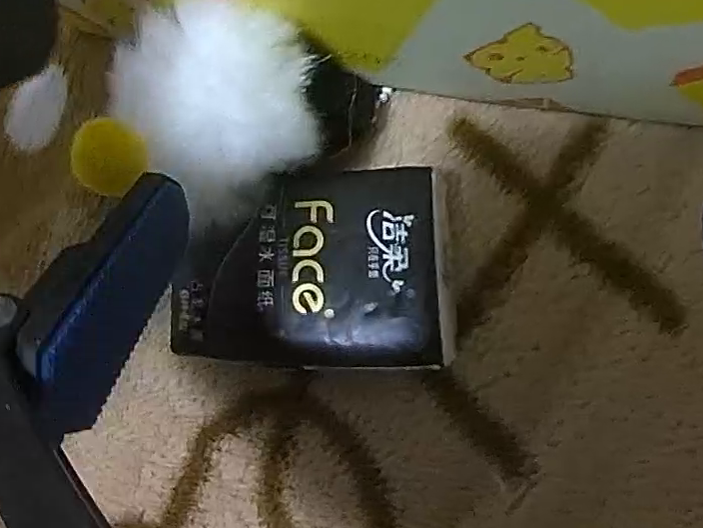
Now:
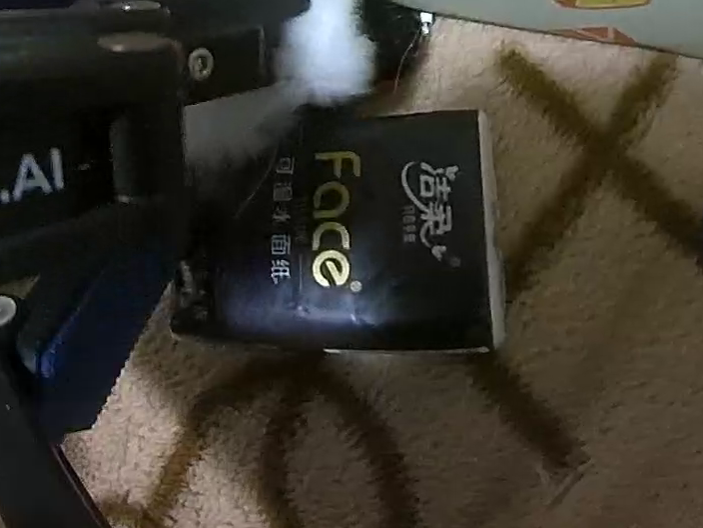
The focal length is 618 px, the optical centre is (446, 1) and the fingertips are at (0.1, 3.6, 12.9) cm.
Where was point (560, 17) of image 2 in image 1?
[501, 90]
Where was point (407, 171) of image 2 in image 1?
[372, 218]
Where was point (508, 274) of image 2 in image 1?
[461, 309]
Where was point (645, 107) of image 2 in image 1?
[580, 165]
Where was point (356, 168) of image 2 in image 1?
[329, 215]
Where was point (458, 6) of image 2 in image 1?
[413, 82]
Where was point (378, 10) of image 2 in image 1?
[346, 86]
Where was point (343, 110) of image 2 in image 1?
[310, 168]
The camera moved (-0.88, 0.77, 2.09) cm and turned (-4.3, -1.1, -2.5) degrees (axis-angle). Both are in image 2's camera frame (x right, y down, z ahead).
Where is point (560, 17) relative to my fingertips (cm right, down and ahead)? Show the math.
In image 1: (501, 90)
Lens distortion: small
Corrected for the turn = (501, 90) rotated by (4.3, 1.1, 2.5) degrees = (510, 46)
Parallax in x = 510 - 560 = -50 px
Pixels from centre = 510 - 446 = 64 px
Depth = (focal length * move right - pixels from centre * move ahead) / parallax = (618 * (-0.88) - 64 * 2.09) / (-50) = (-543.84 - 133.76) / (-50) = -677.6 / (-50) = 13.6 cm
Right of the camera = (x - centre x) * depth / focal length = (560 - 446) * 13.6 / 618 = 2.5 cm
Down from the camera = (y - centre y) * depth / focal length = (17 - 1) * 13.6 / 618 = 0.4 cm
From the fingertips = (right, down, depth) - fingertips = (2.5, 0.4, 13.6) - (0.1, 3.6, 12.9) = (2.4, -3.2, 0.7) cm
If I closed now, would that point be between the fingertips? no
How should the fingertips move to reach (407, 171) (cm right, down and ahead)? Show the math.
In image 1: (372, 218)
Lens distortion: too large to triangulate
Estimated depth ~ 10.9 cm
Right of the camera = (x - centre x) * depth / focal length = (407 - 446) * 10.9 / 618 = -0.7 cm
Down from the camera = (y - centre y) * depth / focal length = (171 - 1) * 10.9 / 618 = 3.0 cm
From the fingertips = (right, down, depth) - fingertips = (-0.7, 3.0, 10.9) - (0.1, 3.6, 12.9) = (-0.8, -0.6, -2.0) cm
If I closed now, would that point be between the fingertips? maybe
